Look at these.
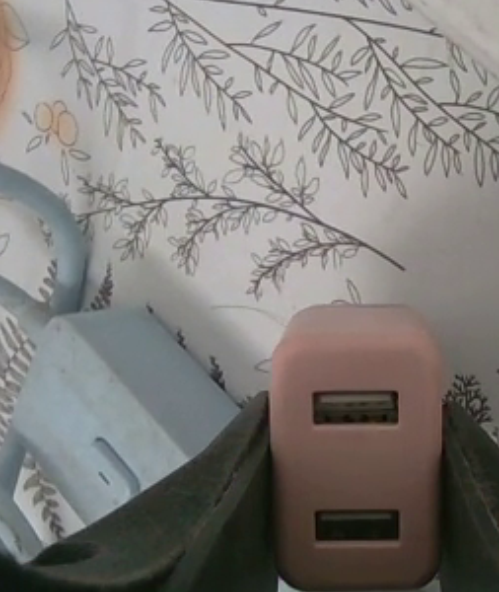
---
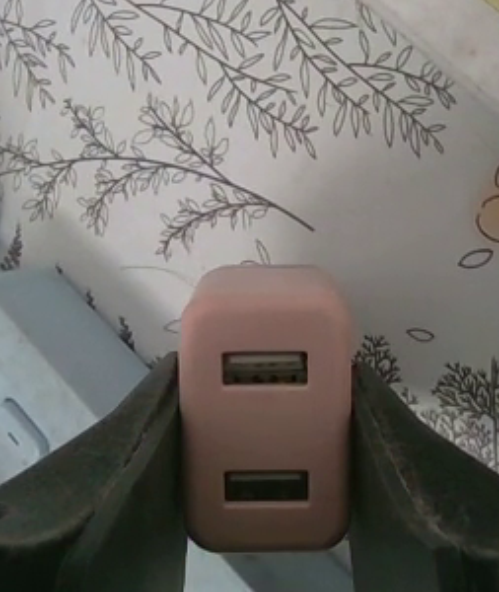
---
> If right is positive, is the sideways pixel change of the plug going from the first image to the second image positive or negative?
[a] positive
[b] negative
b
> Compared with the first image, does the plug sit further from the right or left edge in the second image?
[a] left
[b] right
b
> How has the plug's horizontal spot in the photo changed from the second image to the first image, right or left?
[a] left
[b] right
b
